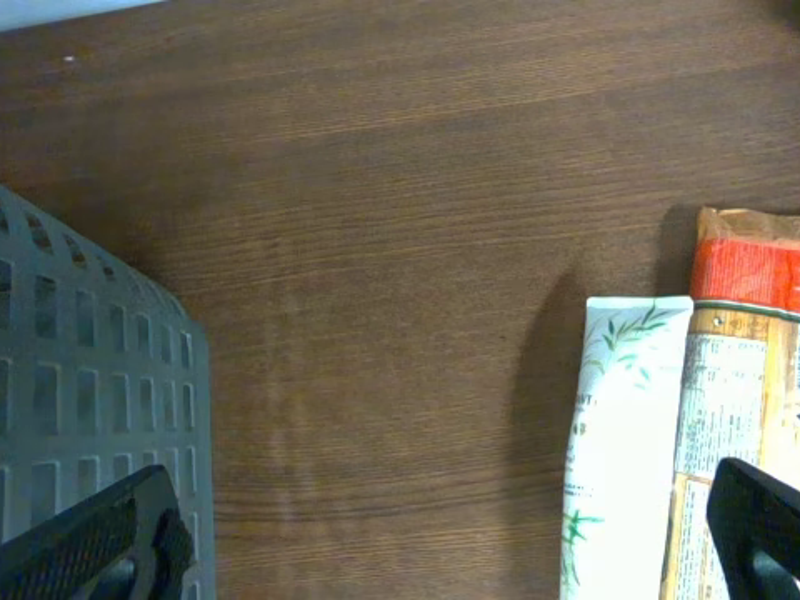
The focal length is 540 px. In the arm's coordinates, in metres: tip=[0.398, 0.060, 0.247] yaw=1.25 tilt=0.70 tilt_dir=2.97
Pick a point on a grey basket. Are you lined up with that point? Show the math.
Grey basket: at (29, 367)
Spot straight below the gripper: (492, 449)
Error right in the image ≈ -0.164 m
Error up in the image ≈ 0.032 m
Image right, in the arm's axes = (cos(yaw), sin(yaw)) = (cos(1.25), sin(1.25)) = (0.315, 0.949)
Image up, in the arm's axes = (-sin(yaw), cos(yaw)) = (-0.949, 0.315)
Move = error right × image right + error up × image up = -0.164 × (0.315, 0.949) + 0.032 × (-0.949, 0.315) = (-0.082, -0.146) m
New position = tip + move = (0.398, 0.060) + (-0.082, -0.146) = (0.316, -0.086) m
Distance to move = √((-0.082)² + (-0.146)²) = 0.167 m
Lined up (within 0.02 m)? 0.167 ≥ 0.02, so no
